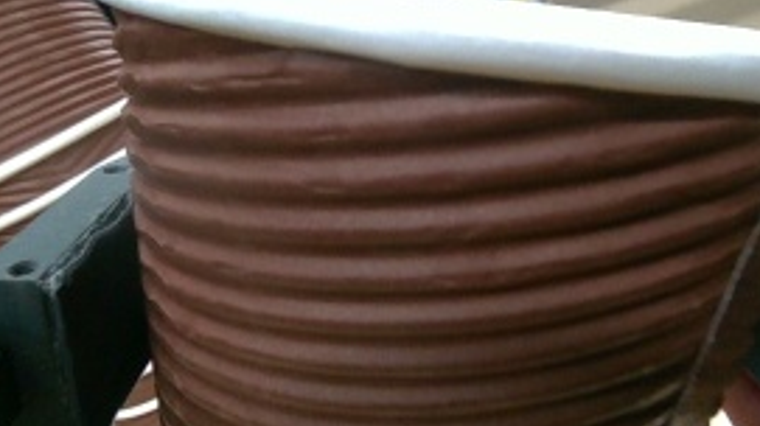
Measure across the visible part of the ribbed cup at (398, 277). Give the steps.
True size ≈ 6.9 cm
Opposite edges: (141, 243), (750, 325)
Size in pixels = √((750 − 141)² + (325 − 243)²) = 614 px
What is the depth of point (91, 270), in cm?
7.1
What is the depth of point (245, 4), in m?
0.051
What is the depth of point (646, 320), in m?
0.059
